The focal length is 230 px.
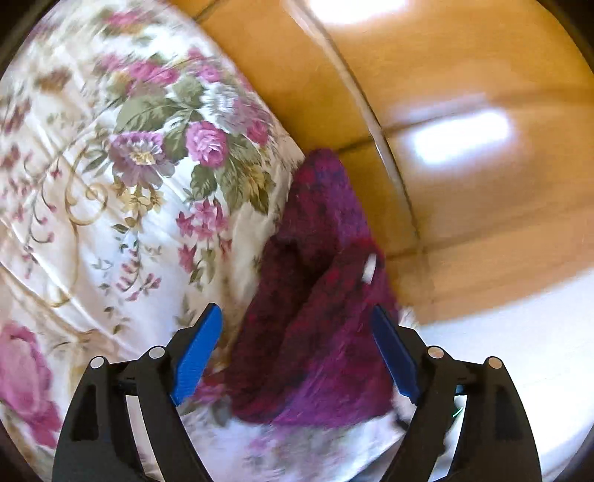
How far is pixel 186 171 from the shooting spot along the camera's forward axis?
17.7cm

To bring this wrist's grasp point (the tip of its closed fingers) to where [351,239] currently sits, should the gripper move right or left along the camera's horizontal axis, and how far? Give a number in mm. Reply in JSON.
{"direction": "right", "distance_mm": 72}

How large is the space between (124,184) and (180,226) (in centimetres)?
5.8

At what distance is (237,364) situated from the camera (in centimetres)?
16.5

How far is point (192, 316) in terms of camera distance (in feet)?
0.50

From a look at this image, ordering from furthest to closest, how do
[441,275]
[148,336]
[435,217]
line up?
[441,275]
[435,217]
[148,336]

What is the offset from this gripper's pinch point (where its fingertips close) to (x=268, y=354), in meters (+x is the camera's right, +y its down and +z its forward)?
(-0.025, 0.057, 0.048)

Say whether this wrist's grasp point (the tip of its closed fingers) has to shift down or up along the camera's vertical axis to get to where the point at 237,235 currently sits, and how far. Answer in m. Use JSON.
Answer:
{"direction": "up", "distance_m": 0.046}

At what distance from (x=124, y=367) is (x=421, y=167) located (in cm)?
54.1

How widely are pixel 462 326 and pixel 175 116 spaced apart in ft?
4.92

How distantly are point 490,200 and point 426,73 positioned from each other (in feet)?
1.23

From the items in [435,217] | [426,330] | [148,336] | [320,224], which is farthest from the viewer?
[426,330]

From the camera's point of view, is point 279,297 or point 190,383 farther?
point 279,297

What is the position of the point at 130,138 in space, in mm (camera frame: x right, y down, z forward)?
(-134, -87, 131)

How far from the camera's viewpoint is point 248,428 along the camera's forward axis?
15.1 cm

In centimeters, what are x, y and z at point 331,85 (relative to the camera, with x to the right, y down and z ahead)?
(6.0, -28.6, 32.7)

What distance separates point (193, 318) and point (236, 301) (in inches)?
1.84

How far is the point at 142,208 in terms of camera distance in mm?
138

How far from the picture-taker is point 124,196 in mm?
126

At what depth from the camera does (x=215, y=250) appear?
0.618 feet

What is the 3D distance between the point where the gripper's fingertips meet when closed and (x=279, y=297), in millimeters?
87

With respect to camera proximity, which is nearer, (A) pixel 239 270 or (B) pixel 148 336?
(B) pixel 148 336

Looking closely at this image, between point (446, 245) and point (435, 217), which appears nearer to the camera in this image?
point (435, 217)

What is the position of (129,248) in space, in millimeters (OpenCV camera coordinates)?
(-114, 1, 124)

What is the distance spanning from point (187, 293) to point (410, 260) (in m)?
0.69

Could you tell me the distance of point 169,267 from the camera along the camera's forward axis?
5.85 inches

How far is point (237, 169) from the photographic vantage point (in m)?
0.23
